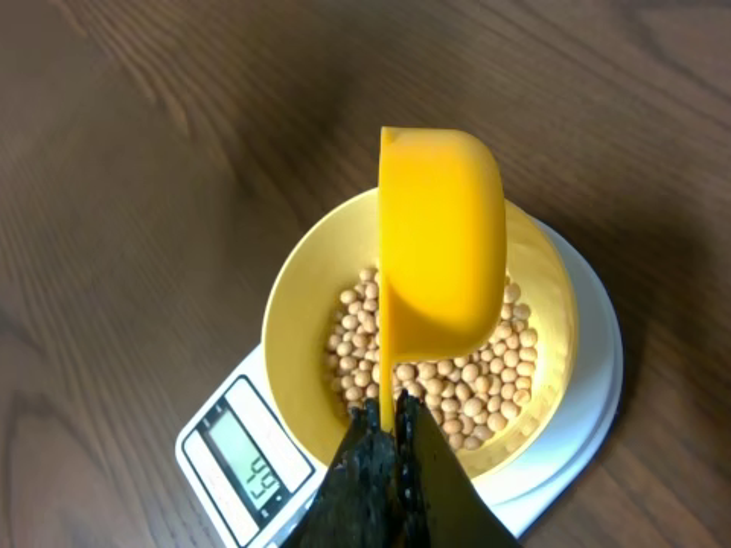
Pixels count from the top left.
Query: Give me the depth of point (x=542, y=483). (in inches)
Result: approximately 7.6 inches
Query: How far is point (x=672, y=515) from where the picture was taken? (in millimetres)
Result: approximately 202 millimetres
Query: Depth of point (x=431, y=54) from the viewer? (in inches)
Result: approximately 13.5 inches
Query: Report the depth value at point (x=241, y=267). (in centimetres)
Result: approximately 32.6 centimetres
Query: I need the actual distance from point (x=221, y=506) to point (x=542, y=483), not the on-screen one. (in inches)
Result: approximately 6.3 inches
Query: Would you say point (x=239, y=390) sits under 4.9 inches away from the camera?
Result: nope
